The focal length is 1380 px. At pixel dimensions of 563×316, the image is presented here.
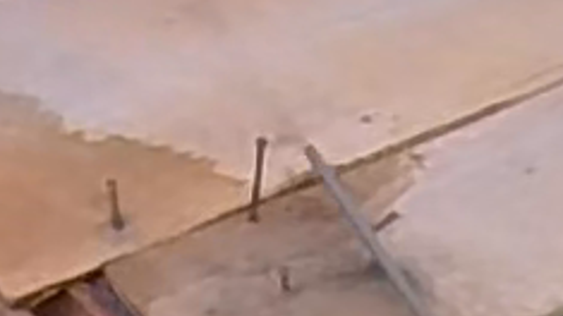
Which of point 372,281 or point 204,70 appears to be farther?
point 204,70

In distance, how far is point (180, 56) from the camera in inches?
33.57

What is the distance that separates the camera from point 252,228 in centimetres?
73.9

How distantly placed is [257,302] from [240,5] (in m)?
0.265

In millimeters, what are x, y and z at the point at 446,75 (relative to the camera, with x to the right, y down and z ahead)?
(104, -52, 864)

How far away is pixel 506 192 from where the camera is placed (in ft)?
2.505

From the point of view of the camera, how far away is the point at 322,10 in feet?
2.949

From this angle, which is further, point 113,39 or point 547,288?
point 113,39

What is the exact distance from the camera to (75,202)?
0.752m

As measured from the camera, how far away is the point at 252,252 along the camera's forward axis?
0.718m

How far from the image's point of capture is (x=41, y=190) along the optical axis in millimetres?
762

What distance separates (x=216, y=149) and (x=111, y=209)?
0.078m

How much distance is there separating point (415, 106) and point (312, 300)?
19.0cm

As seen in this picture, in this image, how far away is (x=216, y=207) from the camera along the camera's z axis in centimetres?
75.0

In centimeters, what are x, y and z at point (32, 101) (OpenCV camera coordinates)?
(-14.5, -3.3, 82.1)

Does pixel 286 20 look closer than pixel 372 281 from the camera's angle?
No

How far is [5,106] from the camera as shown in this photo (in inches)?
32.20

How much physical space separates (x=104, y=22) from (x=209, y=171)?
153mm

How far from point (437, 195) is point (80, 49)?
9.69 inches

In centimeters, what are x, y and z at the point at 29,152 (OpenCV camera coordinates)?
(-14.0, -0.4, 78.6)

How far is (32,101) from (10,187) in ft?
0.249
